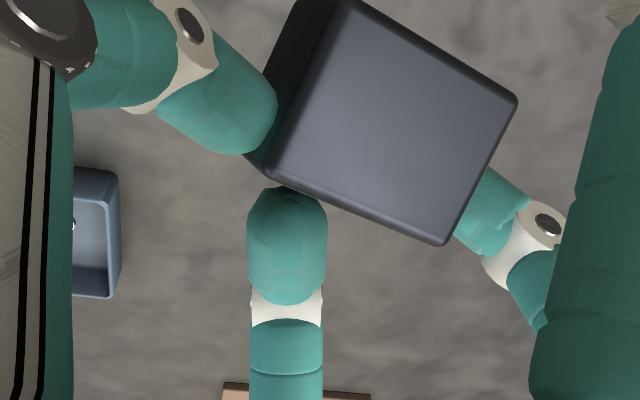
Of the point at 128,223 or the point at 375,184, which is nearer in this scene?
the point at 375,184

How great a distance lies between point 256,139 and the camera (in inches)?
4.52

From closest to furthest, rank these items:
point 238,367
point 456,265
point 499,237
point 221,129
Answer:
point 221,129 < point 499,237 < point 456,265 < point 238,367

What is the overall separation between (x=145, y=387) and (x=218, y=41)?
469 mm

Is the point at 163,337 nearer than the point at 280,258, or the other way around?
the point at 280,258

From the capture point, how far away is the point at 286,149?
0.11m

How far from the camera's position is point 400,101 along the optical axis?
11.7 centimetres

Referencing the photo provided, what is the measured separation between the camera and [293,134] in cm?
11.1

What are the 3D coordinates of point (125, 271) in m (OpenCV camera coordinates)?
(-0.133, 0.049, 0.406)

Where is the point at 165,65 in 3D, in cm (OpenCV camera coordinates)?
(-2.3, -2.0, 9.0)

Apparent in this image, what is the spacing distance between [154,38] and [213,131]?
0.084ft

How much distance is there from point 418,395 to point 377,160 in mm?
456

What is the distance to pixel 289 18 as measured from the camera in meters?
0.13

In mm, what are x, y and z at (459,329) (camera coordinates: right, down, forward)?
(108, 100, 461)

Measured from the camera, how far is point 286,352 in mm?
136

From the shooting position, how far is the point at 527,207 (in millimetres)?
138

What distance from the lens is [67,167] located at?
60 mm

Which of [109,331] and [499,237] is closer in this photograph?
[499,237]

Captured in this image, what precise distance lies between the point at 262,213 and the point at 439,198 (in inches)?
1.49

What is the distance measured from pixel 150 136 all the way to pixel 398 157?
235 mm

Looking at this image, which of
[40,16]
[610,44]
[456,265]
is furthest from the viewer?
[456,265]

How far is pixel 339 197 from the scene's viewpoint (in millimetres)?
119

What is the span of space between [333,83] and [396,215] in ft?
0.10
